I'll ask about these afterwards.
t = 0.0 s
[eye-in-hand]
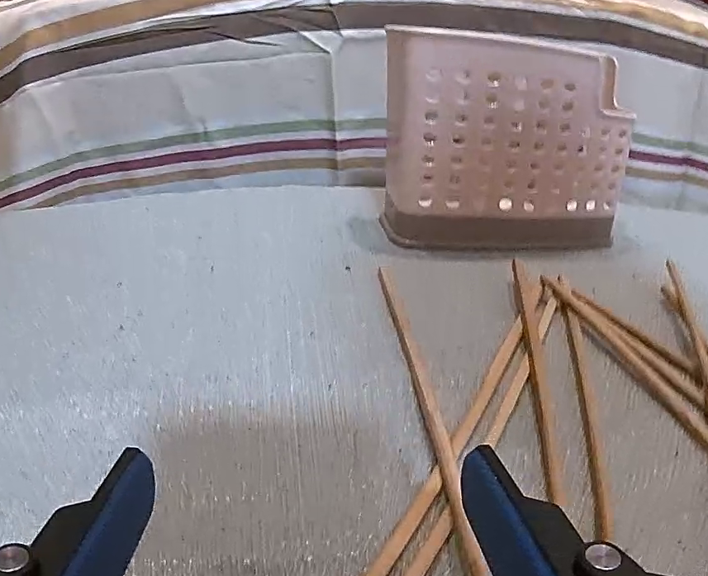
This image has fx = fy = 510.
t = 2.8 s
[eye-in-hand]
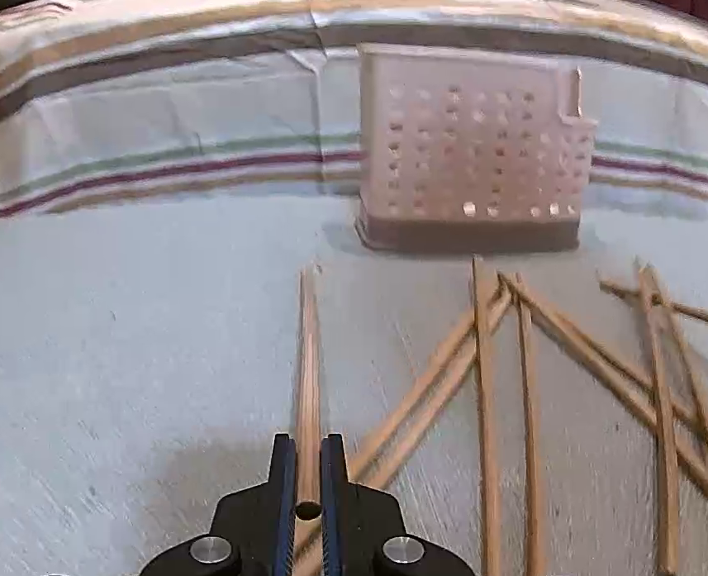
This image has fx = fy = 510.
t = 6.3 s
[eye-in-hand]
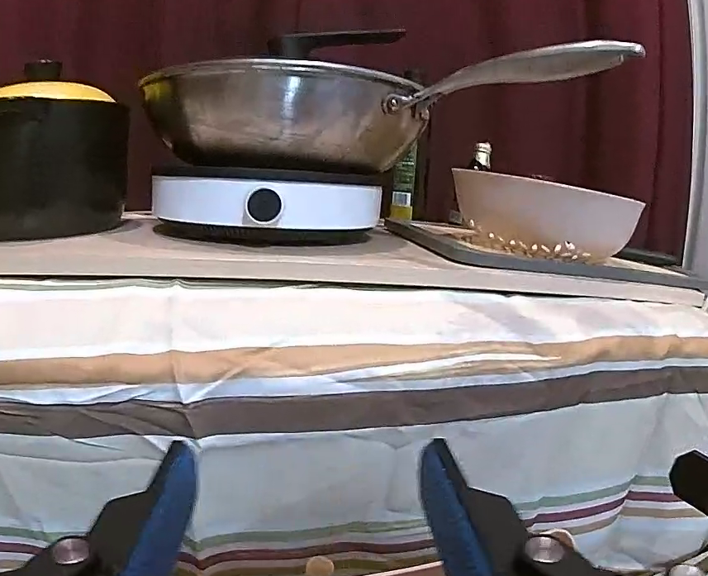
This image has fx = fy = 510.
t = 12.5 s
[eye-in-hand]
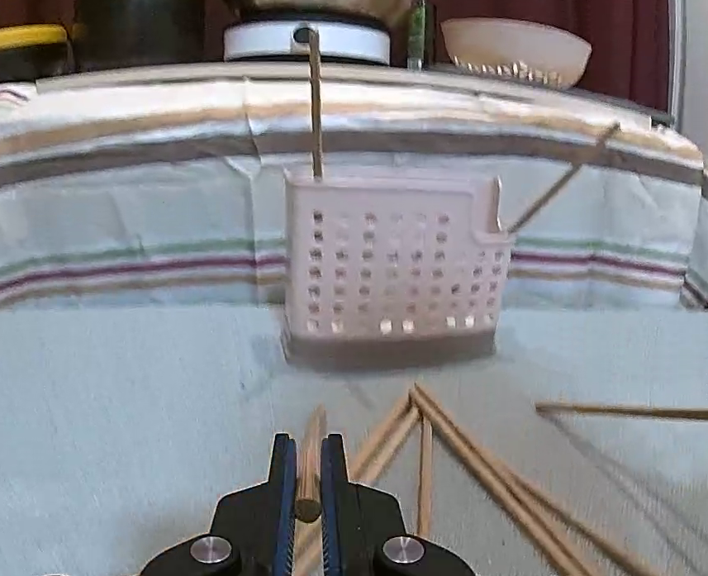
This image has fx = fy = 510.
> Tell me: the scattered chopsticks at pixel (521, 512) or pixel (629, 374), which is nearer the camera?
scattered chopsticks at pixel (521, 512)
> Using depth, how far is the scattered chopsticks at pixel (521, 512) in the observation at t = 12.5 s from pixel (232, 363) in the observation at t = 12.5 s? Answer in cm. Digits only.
24.5
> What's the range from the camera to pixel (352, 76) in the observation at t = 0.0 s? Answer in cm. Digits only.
48.4
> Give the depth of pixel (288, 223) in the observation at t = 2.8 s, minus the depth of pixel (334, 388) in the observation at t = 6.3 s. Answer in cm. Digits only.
6.1
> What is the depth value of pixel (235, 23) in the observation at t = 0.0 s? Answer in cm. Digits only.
45.3
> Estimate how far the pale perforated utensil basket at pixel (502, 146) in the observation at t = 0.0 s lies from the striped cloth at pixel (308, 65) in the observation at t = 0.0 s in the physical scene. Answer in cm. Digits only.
25.0
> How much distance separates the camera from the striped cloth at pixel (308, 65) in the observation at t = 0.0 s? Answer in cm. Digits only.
47.8
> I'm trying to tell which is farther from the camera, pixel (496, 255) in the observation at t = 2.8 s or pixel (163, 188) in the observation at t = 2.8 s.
pixel (163, 188) in the observation at t = 2.8 s
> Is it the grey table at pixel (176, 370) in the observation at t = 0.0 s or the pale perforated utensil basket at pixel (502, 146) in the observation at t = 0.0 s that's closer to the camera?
grey table
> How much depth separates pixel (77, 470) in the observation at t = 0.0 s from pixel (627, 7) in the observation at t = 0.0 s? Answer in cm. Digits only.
28.0
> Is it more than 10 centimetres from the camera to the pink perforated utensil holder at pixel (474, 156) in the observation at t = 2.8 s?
Yes.
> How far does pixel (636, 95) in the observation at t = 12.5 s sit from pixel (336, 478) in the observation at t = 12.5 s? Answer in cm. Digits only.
115.7
